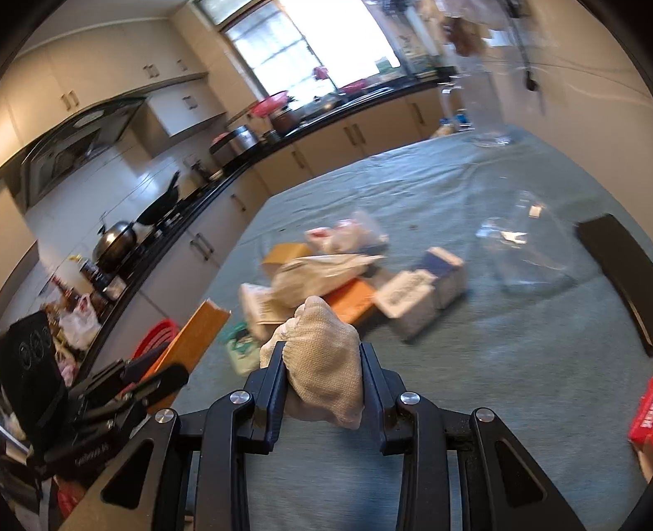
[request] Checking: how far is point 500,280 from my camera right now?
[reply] About 18.9 centimeters
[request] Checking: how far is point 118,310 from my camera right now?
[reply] About 68.8 centimeters
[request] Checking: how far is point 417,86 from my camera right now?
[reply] About 106.4 centimeters
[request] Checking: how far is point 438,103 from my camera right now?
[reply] About 108.8 centimeters
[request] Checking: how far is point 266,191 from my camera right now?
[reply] About 168.4 centimeters
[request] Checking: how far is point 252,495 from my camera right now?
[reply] About 13.3 centimeters
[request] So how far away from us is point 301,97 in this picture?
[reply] About 171.6 centimeters
